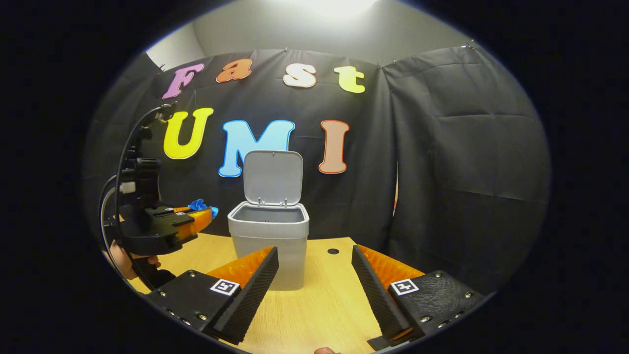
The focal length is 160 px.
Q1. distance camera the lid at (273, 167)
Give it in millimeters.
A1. 465mm

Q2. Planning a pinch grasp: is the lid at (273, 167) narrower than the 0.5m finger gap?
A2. yes

